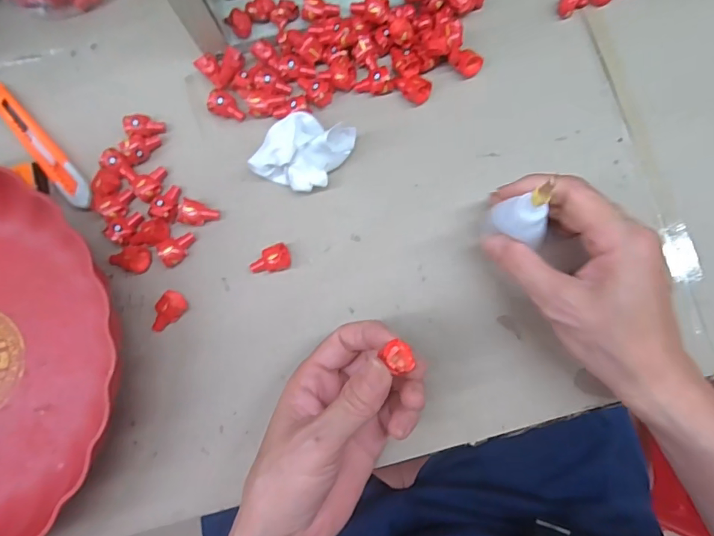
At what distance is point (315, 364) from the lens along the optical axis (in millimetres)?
259

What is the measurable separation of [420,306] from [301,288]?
0.259ft

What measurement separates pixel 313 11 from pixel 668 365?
0.298m

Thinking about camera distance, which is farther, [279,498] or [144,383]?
[144,383]

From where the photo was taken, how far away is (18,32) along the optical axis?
351mm

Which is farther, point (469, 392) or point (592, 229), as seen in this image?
point (469, 392)

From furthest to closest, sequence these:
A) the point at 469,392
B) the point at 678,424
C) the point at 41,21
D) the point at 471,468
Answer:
the point at 471,468, the point at 41,21, the point at 469,392, the point at 678,424

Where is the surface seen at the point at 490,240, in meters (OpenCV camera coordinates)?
(0.077, -0.016, 0.266)

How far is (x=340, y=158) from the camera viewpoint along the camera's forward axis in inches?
11.94

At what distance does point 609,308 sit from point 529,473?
246 mm

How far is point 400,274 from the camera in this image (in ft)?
0.986

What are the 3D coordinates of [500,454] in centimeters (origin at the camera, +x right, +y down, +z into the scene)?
(13.4, 17.4, 43.1)

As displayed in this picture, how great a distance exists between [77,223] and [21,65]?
135mm

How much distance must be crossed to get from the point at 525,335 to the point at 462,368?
4.4 cm

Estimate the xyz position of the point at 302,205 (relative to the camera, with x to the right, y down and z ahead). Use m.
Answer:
(-0.036, -0.042, 0.313)

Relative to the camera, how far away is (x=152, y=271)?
31.5 cm

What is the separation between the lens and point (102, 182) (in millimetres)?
313

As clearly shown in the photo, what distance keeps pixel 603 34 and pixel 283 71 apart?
0.724 ft

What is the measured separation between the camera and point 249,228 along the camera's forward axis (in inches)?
12.41

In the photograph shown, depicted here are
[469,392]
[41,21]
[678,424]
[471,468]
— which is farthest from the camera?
[471,468]

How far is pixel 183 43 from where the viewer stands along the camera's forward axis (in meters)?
0.340

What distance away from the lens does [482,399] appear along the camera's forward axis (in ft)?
0.938

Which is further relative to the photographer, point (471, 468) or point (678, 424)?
point (471, 468)
